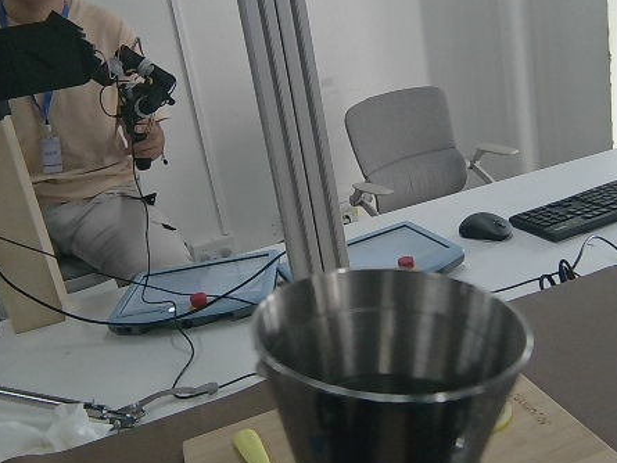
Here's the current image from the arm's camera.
In this picture, how far from the camera is the spot at (332, 182)?
0.66 m
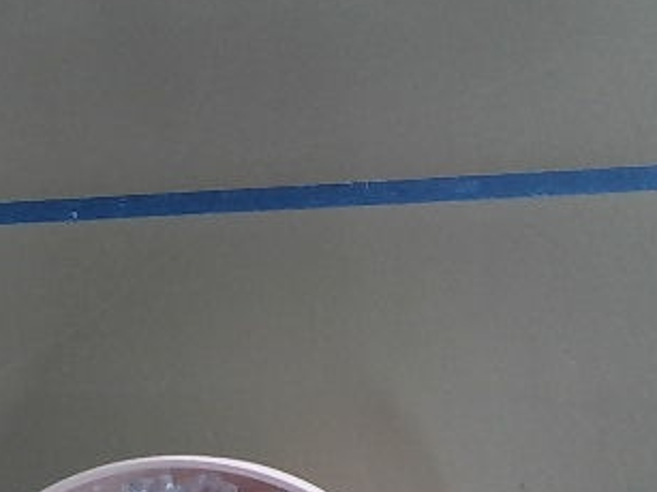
In this picture, how far from the camera is the spot at (508, 88)?
0.42 m
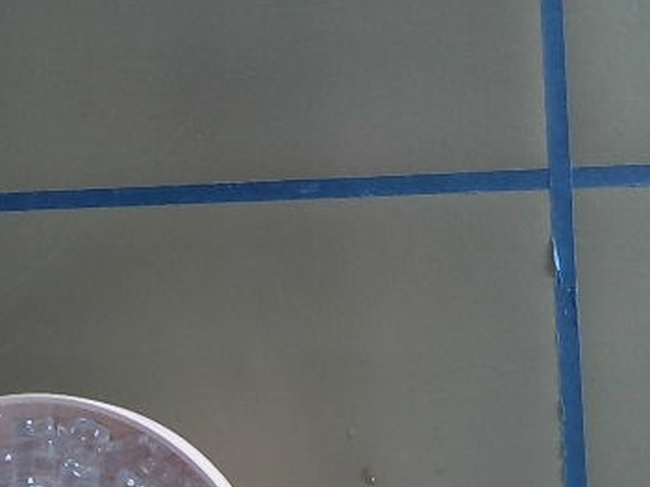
In this picture, how far from the camera is the spot at (113, 434)?
0.40 m
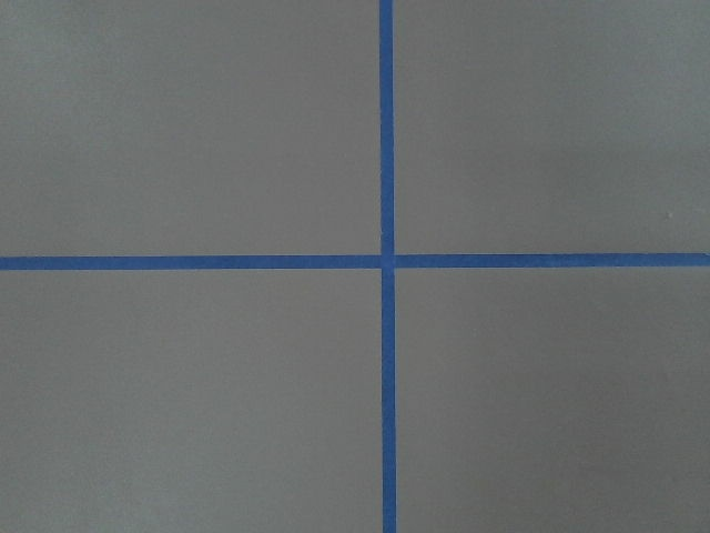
In this picture, how far from the camera is the spot at (455, 425)?
0.38 m
